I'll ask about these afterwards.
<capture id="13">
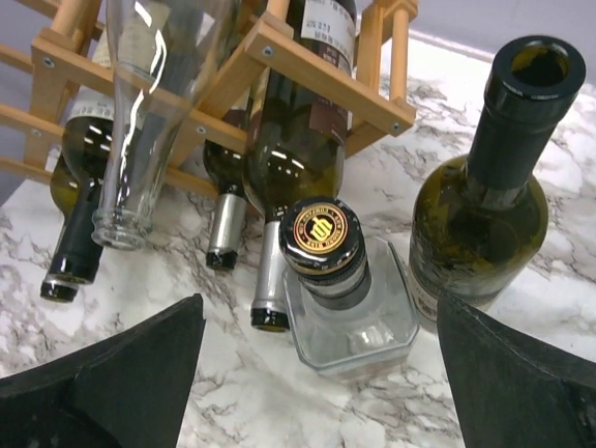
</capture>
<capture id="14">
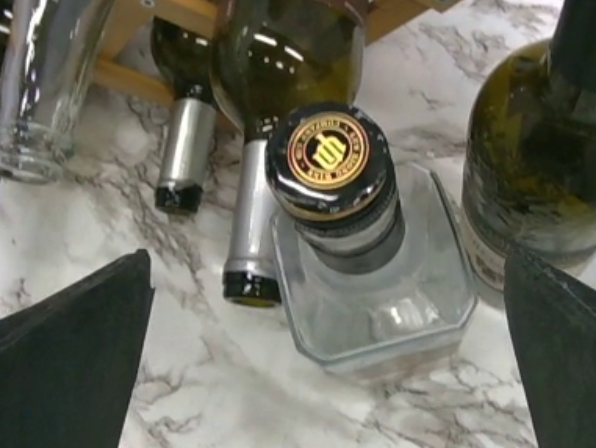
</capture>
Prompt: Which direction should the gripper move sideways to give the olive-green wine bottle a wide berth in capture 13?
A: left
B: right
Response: A

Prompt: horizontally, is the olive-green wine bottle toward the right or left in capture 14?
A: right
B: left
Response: A

